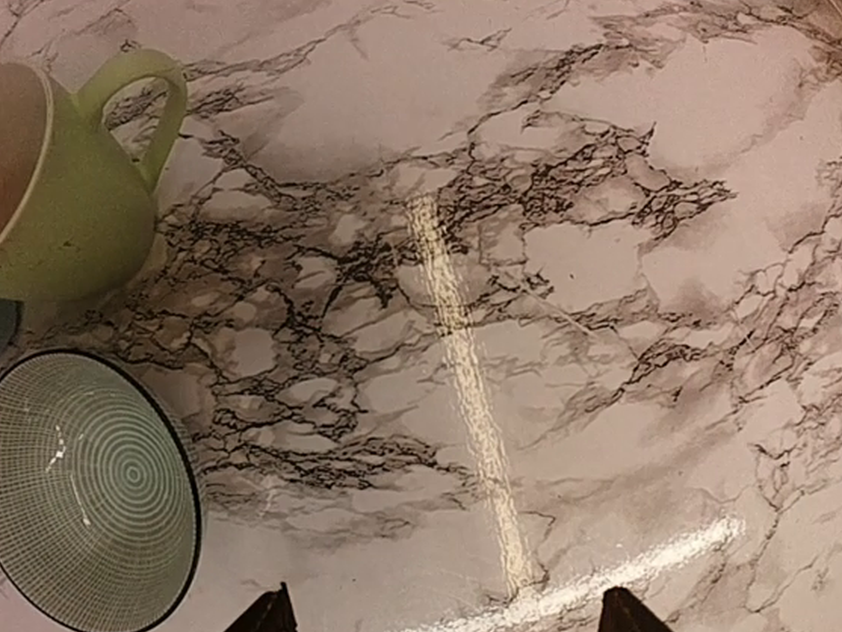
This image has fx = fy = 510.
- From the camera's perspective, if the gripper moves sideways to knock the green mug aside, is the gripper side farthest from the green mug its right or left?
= right
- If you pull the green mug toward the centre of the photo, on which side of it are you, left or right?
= right
